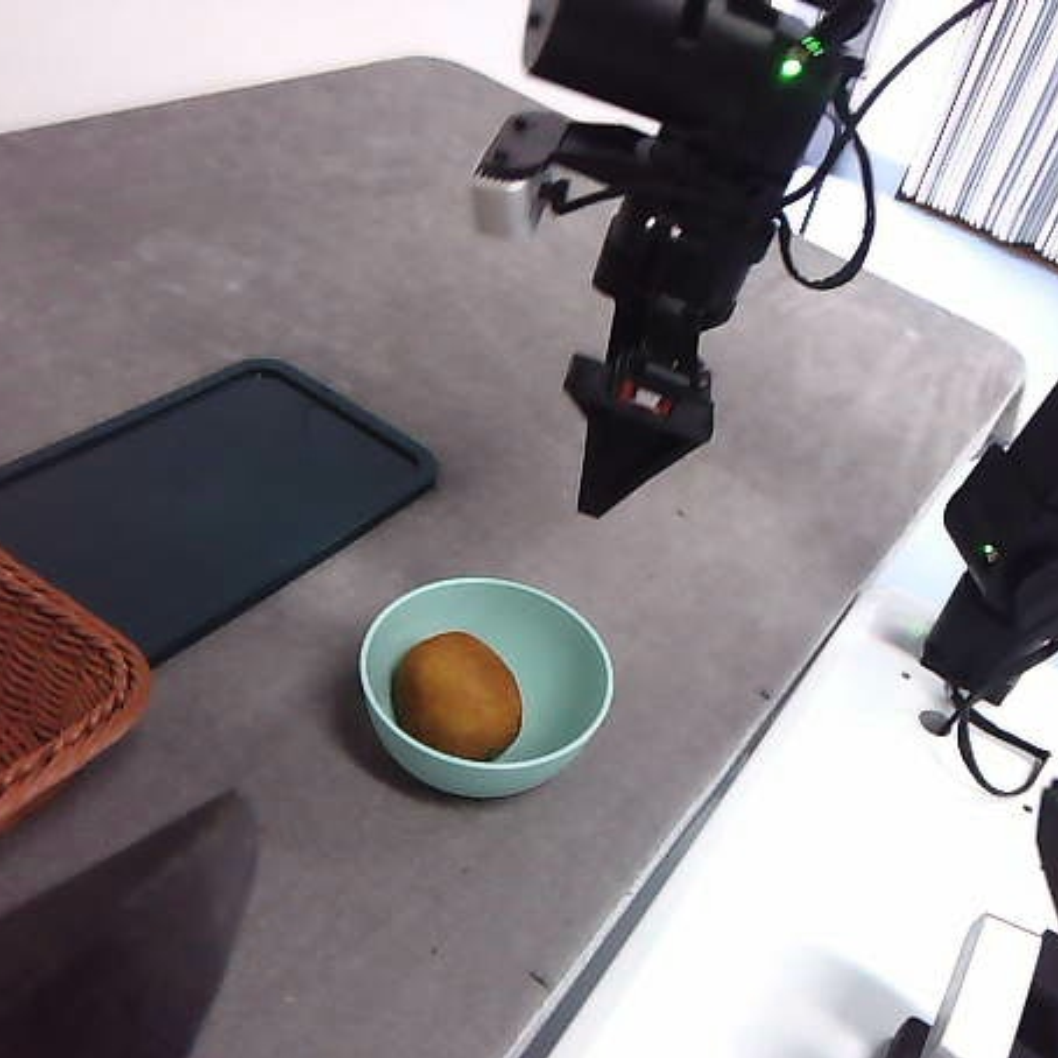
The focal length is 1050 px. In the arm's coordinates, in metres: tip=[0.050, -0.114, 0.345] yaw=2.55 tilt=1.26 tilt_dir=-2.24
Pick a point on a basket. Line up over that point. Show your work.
Basket: at (15, 686)
Spot straight below the gripper: below the picture
Offset right in the picture ≈ -0.223 m
Offset up in the picture ≈ 0.254 m
Picture right, in the arm's axes = (cos(yaw), sin(yaw)) = (cos(2.55), sin(2.55)) = (-0.830, 0.558)
Picture up, in the arm's axes = (-sin(yaw), cos(yaw)) = (-0.558, -0.830)
Move = offset right × picture right + offset up × picture up = -0.223 × (-0.830, 0.558) + 0.254 × (-0.558, -0.830) = (0.043, -0.335) m
New position = tip + move = (0.050, -0.114) + (0.043, -0.335) = (0.093, -0.449) m
Distance to move = √(0.043² + (-0.335)²) = 0.338 m
Lined up before the move (within 0.02 m)? 0.338 ≥ 0.02, so no
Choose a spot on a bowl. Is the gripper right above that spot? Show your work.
Bowl: at (558, 658)
Spot straight below the gripper: below the picture
Offset right in the picture ≈ 0.013 m
Offset up in the picture ≈ 0.318 m
Picture right, in the arm's axes = (cos(yaw), sin(yaw)) = (cos(2.55), sin(2.55)) = (-0.830, 0.558)
Picture up, in the arm's axes = (-sin(yaw), cos(yaw)) = (-0.558, -0.830)
Move = offset right × picture right + offset up × picture up = 0.013 × (-0.830, 0.558) + 0.318 × (-0.558, -0.830) = (-0.188, -0.257) m
New position = tip + move = (0.050, -0.114) + (-0.188, -0.257) = (-0.138, -0.371) m
Distance to move = √((-0.188)² + (-0.257)²) = 0.318 m
Lined up (within 0.02 m)? 0.318 ≥ 0.02, so no
